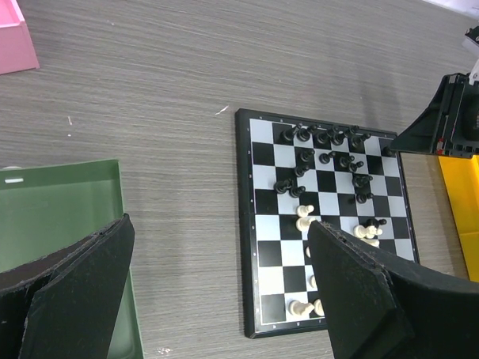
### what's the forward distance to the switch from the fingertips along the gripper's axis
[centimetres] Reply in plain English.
No switch in view, so I can't say.

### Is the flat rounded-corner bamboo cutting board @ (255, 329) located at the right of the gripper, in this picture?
I can't tell, because I don't see any flat rounded-corner bamboo cutting board.

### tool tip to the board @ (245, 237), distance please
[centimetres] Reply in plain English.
The board @ (245, 237) lies roughly 22.9 centimetres from the fingertips.

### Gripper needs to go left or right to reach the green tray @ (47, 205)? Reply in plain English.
Aligning the TCP with the green tray @ (47, 205) requires a shift to the left.

